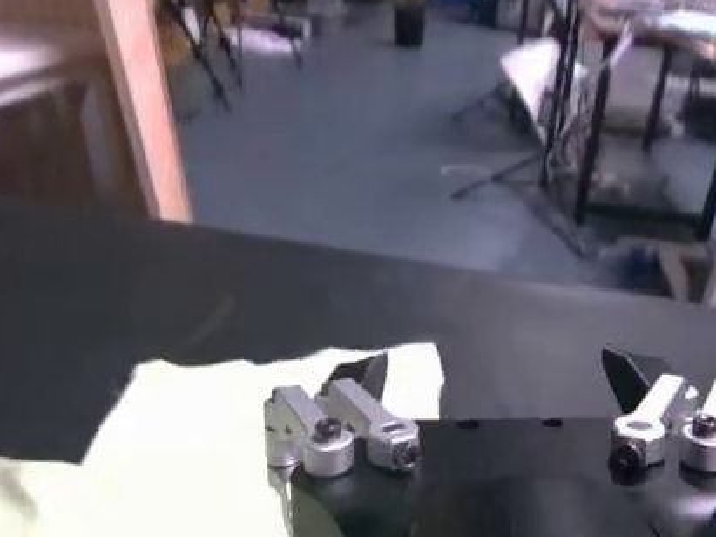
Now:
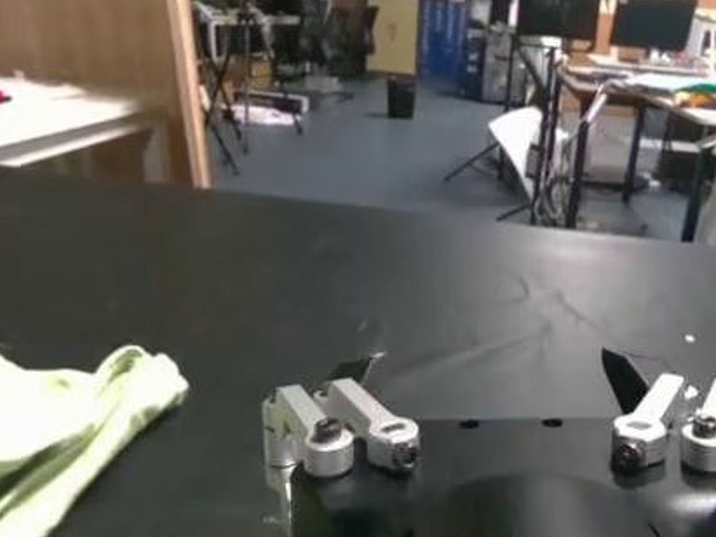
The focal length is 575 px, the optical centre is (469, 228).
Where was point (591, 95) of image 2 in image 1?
[615, 35]
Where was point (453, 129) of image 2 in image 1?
[464, 60]
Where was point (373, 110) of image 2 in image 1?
[379, 37]
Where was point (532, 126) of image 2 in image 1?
[547, 67]
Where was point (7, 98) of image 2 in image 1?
out of view
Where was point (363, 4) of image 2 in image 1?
out of view
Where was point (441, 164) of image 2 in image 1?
[449, 101]
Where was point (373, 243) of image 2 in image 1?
[287, 330]
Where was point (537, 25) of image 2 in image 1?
out of view
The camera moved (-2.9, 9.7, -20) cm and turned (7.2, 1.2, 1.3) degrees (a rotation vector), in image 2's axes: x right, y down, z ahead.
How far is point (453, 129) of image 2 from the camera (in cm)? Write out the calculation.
Same point in image 1: (464, 60)
Lens distortion: small
Without the rotation = (464, 60) rotated by (-7.2, -1.2, -1.3) degrees = (449, 136)
Shift in y = 136 - 129 = 7 px, too small to triangulate
Depth ~ 503.5 cm
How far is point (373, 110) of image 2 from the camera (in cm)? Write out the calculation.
Same point in image 1: (379, 37)
Lens distortion: small
Without the rotation = (379, 37) rotated by (-7.2, -1.2, -1.3) degrees = (366, 116)
Shift in x = 366 - 373 = -7 px, too small to triangulate
Depth ~ 559.6 cm
